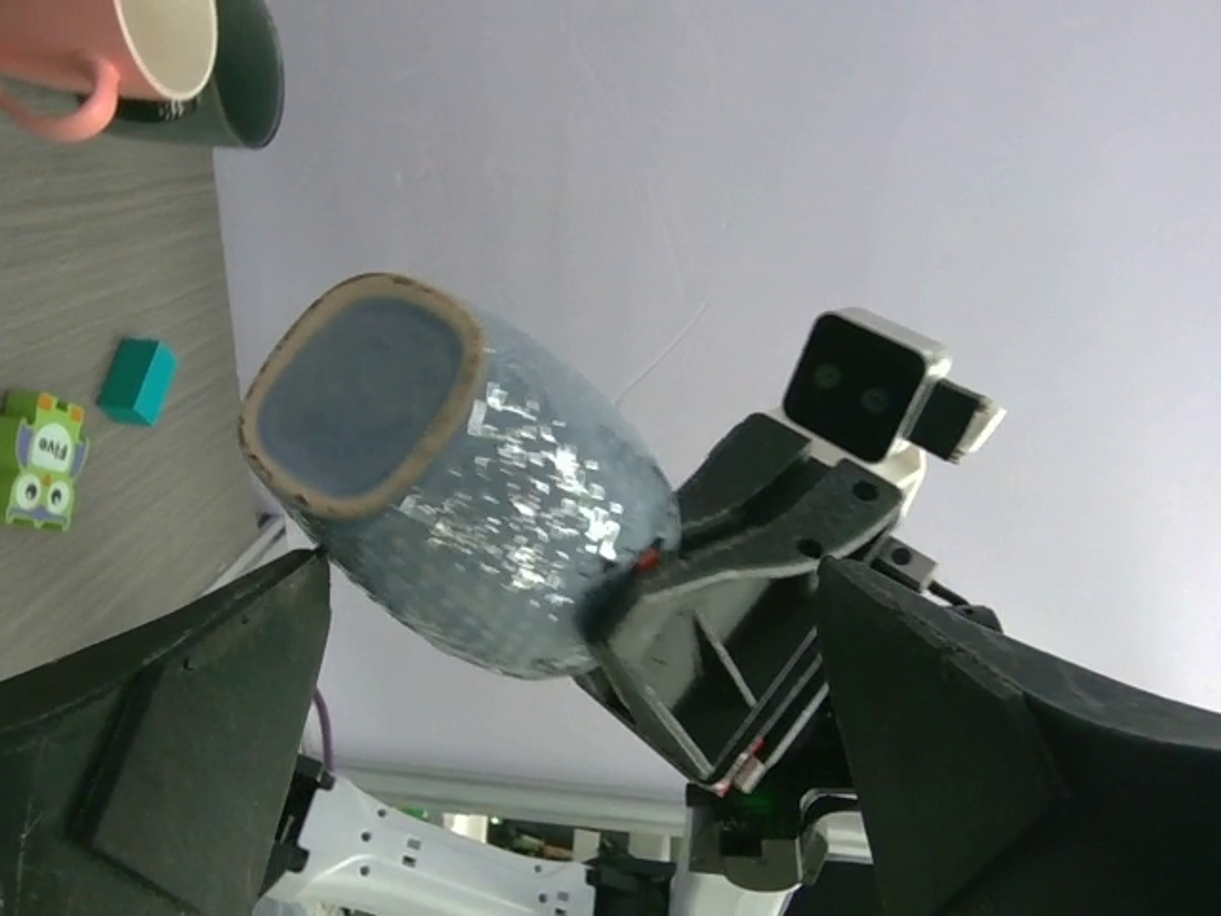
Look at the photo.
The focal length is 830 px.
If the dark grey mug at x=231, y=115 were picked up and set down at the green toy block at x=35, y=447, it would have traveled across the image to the left.
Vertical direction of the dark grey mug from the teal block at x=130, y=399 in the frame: up
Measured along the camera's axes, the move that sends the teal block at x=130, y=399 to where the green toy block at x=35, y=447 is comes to 0.4 in left, 1.2 in down and 2.9 in back.
